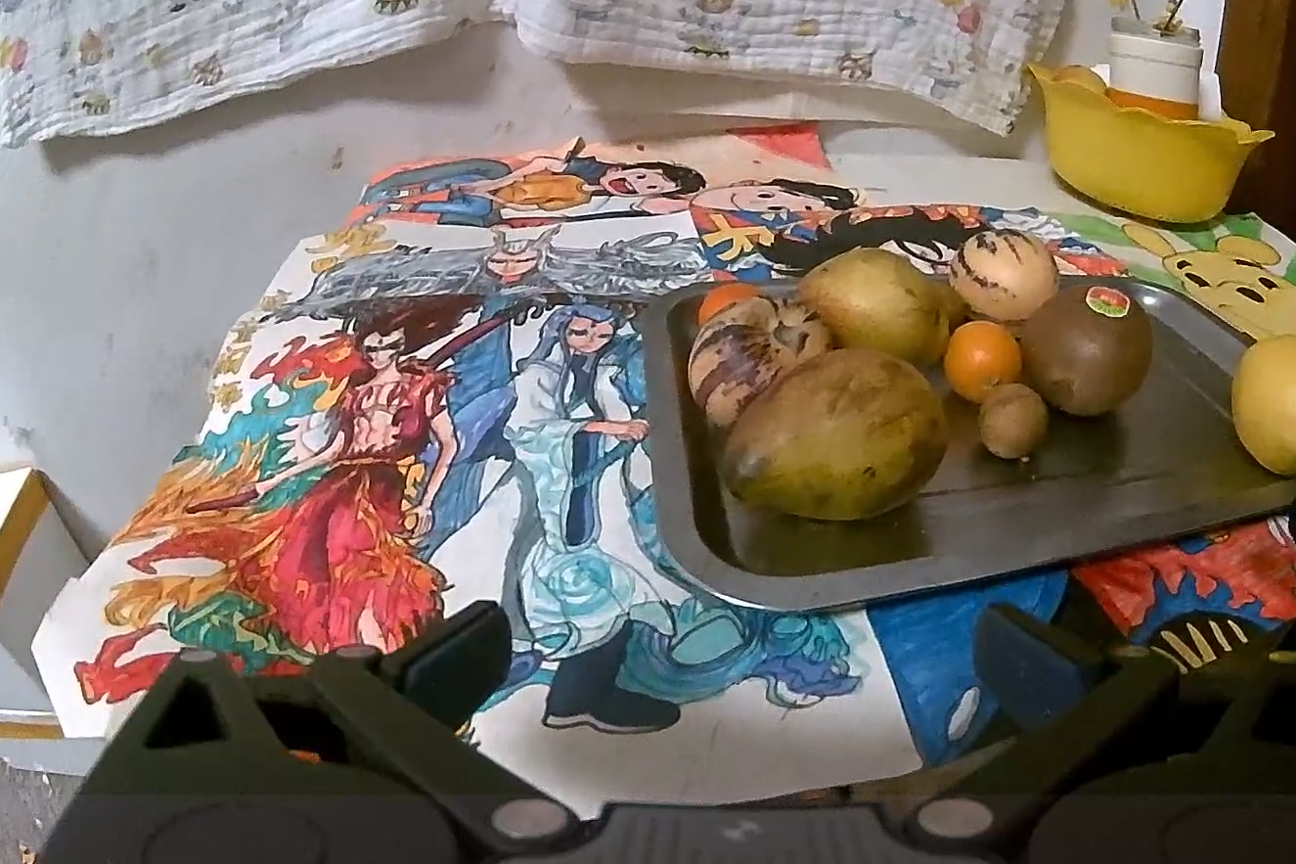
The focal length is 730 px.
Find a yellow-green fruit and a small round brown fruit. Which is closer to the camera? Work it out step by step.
Yellow-green fruit: at (846, 435), depth ≈ 20.0 cm
Small round brown fruit: at (1015, 422), depth ≈ 24.6 cm
Depths: 20.0 < 24.6
Closer to the camera: yellow-green fruit
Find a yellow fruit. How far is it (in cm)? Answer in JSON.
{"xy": [1292, 413], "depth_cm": 21.6}
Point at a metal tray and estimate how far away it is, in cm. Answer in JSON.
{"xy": [1162, 466], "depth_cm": 25.6}
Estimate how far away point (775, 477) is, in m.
0.201
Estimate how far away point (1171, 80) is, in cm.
44.9
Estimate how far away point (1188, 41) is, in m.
0.435
